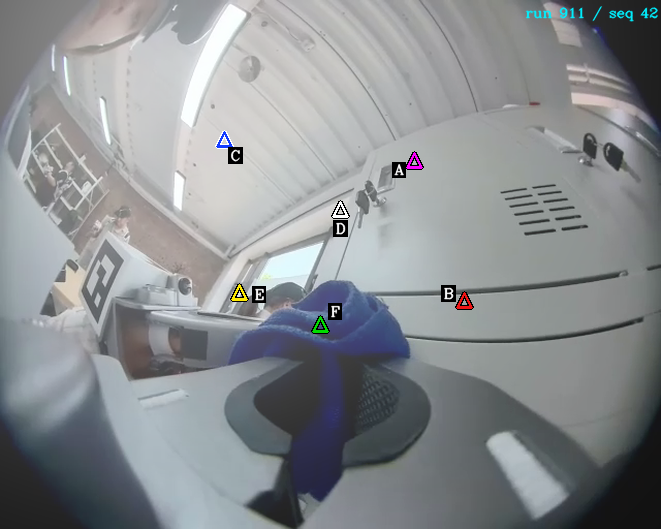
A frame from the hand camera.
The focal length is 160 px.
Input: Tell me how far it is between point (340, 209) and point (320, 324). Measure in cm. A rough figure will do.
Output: Approx. 164 cm.
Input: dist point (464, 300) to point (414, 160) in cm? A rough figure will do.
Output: Approx. 25 cm.
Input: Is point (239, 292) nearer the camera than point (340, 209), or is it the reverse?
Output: Point (340, 209).
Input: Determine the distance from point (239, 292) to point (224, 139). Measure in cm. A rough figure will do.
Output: Approx. 266 cm.
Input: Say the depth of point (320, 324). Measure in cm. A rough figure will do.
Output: Approx. 9 cm.
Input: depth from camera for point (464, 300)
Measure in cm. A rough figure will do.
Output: Approx. 8 cm.
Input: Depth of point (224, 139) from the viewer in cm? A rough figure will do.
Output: Approx. 140 cm.
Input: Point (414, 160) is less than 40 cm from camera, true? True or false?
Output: True.
